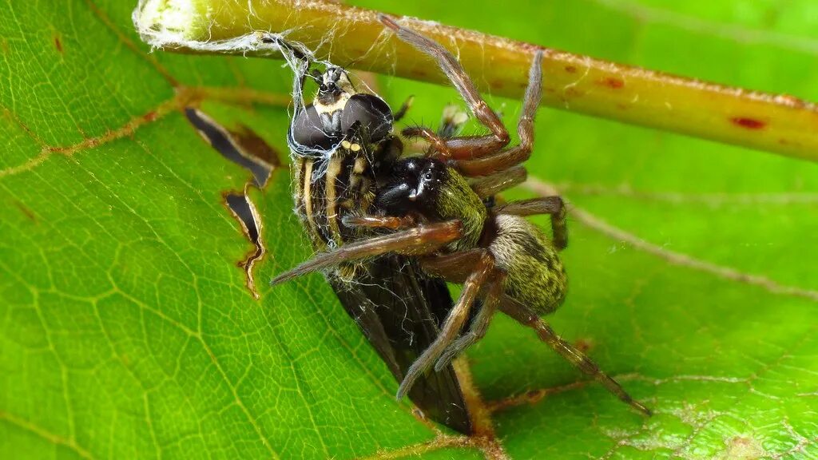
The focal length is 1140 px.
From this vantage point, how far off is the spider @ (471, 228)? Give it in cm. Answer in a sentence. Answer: Seen from the camera, the spider @ (471, 228) lies at a depth of 2.9 centimeters.
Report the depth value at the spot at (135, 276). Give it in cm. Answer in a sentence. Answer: The spot at (135, 276) lies at roughly 2.2 centimeters from the camera.
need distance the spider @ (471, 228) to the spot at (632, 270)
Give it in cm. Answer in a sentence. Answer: distance from the spider @ (471, 228) to the spot at (632, 270) is roughly 0.5 centimeters
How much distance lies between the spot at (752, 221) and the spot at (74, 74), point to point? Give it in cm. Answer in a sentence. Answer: The direct distance between the spot at (752, 221) and the spot at (74, 74) works out to 1.9 centimeters.
